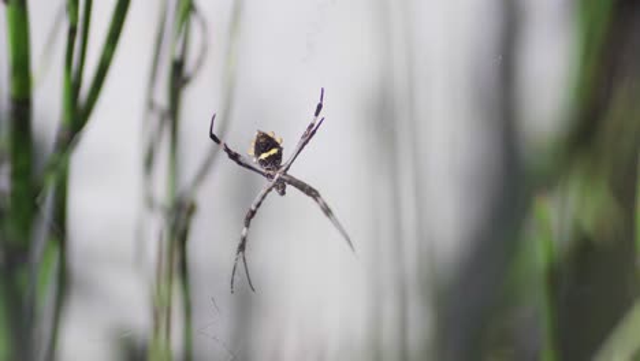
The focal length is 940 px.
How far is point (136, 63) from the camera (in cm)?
22.2
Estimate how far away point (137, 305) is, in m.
0.237
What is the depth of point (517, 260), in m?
0.262
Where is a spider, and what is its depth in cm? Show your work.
Position in the image: (275, 178)
Edges: (253, 290), (322, 90)
Size in pixels = √((322 - 253)² + (290 - 90)²) = 212 px
Physical size ≈ 4.8 cm
Distance = focal length · physical size / size in pixels = 940 · 4.8 / 212 = 21.3 cm
